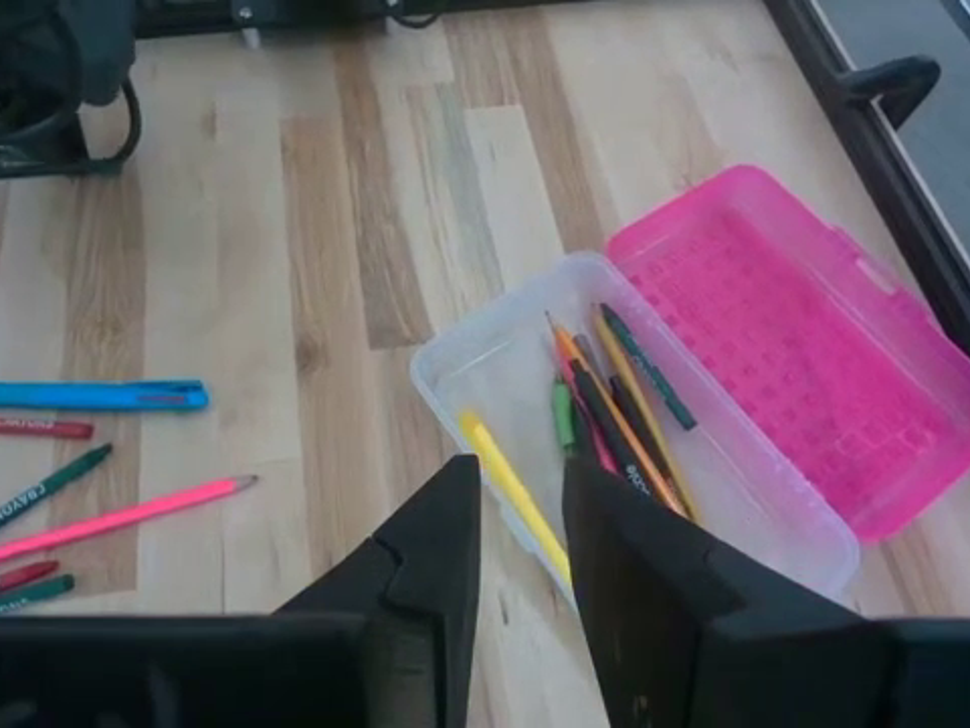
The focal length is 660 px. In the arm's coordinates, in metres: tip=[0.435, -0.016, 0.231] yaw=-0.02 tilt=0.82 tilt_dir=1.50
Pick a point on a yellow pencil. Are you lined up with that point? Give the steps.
Yellow pencil: pixel (479, 431)
Going straight down, the gripper lands at: (457, 620)
Offset right in the image ~ 0.011 m
Offset up in the image ~ 0.094 m
Image right, in the arm's axes = (cos(yaw), sin(yaw)) = (cos(-0.02), sin(-0.02)) = (1.000, -0.020)
Image up, in the arm's axes = (-sin(yaw), cos(yaw)) = (0.020, 1.000)
Move = offset right * image right + offset up * image up = 0.011 * (1.000, -0.020) + 0.094 * (0.020, 1.000) = (0.013, 0.094) m
Target = tip + move = (0.435, -0.016) + (0.013, 0.094) = (0.448, 0.078) m
Length of the move = sqrt(0.013**2 + 0.094**2) = 0.095 m
Lined up (within 0.02 m)? 0.095 >= 0.02, so no
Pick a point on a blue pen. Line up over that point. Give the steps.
Blue pen: pixel (178, 395)
Going straight down, the gripper lands at: (457, 620)
Offset right in the image ~ -0.154 m
Offset up in the image ~ 0.114 m
Image right, in the arm's axes = (cos(yaw), sin(yaw)) = (cos(-0.02), sin(-0.02)) = (1.000, -0.020)
Image up, in the arm's axes = (-sin(yaw), cos(yaw)) = (0.020, 1.000)
Move = offset right * image right + offset up * image up = -0.154 * (1.000, -0.020) + 0.114 * (0.020, 1.000) = (-0.152, 0.117) m
Target = tip + move = (0.435, -0.016) + (-0.152, 0.117) = (0.283, 0.101) m
Length of the move = sqrt((-0.152)**2 + 0.117**2) = 0.192 m
Lined up before moving (within 0.02 m)? 0.192 >= 0.02, so no
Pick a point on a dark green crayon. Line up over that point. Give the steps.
Dark green crayon: pixel (17, 506)
Going straight down, the gripper lands at: (457, 620)
Offset right in the image ~ -0.229 m
Offset up in the image ~ 0.052 m
Image right, in the arm's axes = (cos(yaw), sin(yaw)) = (cos(-0.02), sin(-0.02)) = (1.000, -0.020)
Image up, in the arm's axes = (-sin(yaw), cos(yaw)) = (0.020, 1.000)
Move = offset right * image right + offset up * image up = -0.229 * (1.000, -0.020) + 0.052 * (0.020, 1.000) = (-0.228, 0.057) m
Target = tip + move = (0.435, -0.016) + (-0.228, 0.057) = (0.207, 0.041) m
Length of the move = sqrt((-0.228)**2 + 0.057**2) = 0.235 m
Lined up before moving (within 0.02 m)? 0.235 >= 0.02, so no
